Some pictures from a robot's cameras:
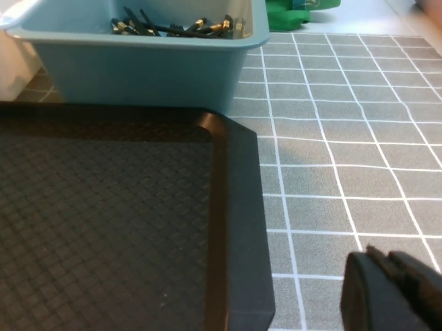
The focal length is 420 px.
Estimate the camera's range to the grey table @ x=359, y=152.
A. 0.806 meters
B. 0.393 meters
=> B
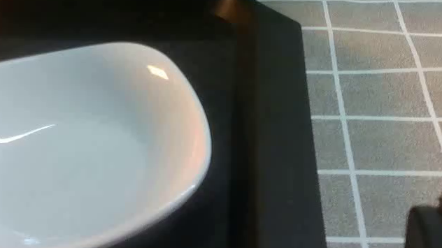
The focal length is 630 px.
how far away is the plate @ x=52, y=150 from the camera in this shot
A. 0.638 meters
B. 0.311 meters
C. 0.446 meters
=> B
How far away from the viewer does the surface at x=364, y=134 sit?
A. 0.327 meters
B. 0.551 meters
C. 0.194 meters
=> A
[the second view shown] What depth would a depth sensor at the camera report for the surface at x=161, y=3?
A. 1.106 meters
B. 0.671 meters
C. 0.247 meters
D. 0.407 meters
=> D
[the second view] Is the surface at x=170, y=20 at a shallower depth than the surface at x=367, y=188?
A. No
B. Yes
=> A
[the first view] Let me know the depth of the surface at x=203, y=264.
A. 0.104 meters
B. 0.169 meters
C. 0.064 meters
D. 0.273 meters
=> D
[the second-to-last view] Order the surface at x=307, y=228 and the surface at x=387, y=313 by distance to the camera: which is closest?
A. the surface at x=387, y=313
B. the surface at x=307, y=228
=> A
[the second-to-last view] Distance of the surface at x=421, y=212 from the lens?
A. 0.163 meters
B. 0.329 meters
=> B
